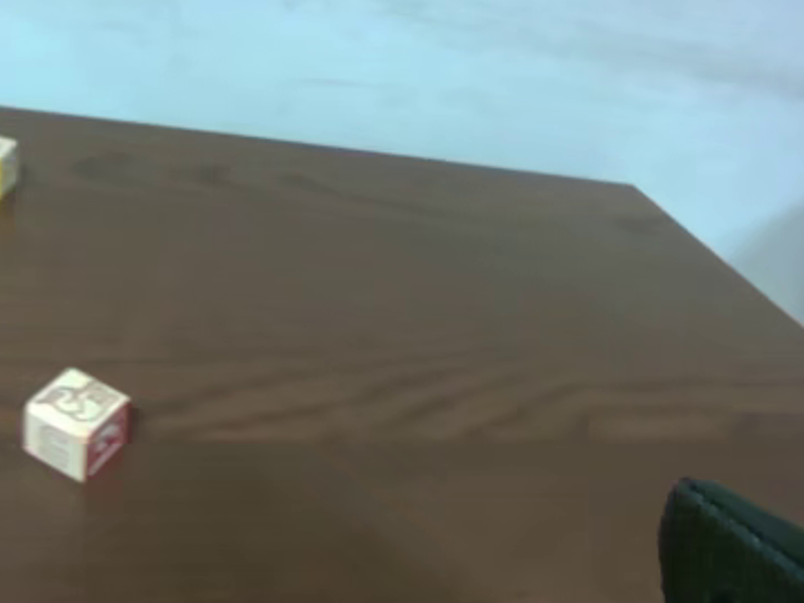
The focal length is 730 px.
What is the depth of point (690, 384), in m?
0.472
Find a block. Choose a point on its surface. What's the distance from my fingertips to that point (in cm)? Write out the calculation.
Where the fingertips would meet: at (294, 537), depth ≈ 9.5 cm
Block: at (75, 411), depth ≈ 29.3 cm
Forward = object depth - fingertip depth = 29.3 - 9.5 = 19.8 cm
Right of the fingertips ≈ -8.9 cm
Down from the fingertips ≈ 2.2 cm
Distance = sqrt(forward^2 + right^2 + down^2) = sqrt(19.8^2 + (-8.9)^2 + 2.2^2) = 21.8 cm
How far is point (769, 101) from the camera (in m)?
0.759
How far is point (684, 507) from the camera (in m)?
0.087
